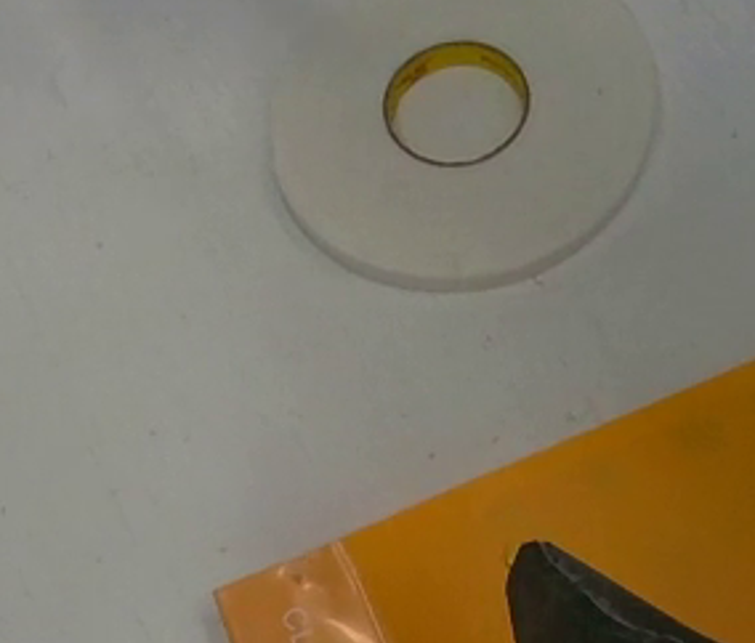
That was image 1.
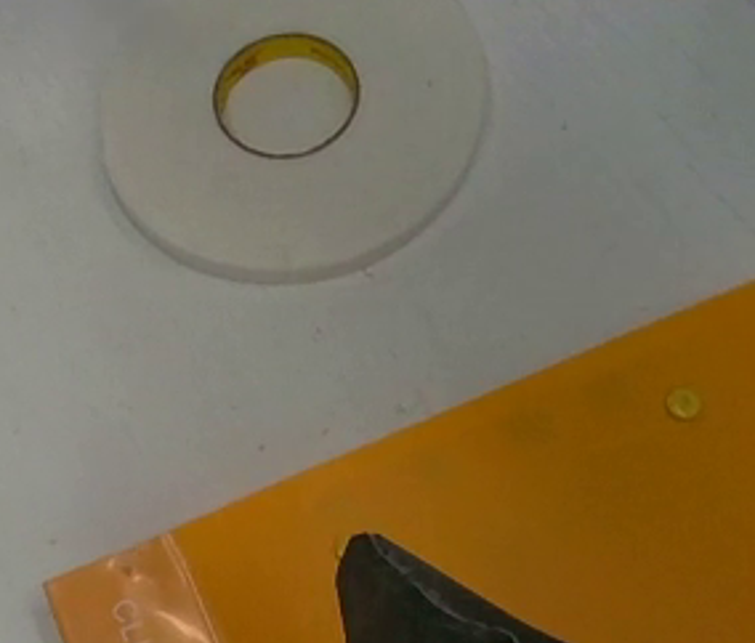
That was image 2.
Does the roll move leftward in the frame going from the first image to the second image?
yes
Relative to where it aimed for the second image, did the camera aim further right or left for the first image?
left
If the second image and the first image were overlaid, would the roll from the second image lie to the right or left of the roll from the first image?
left
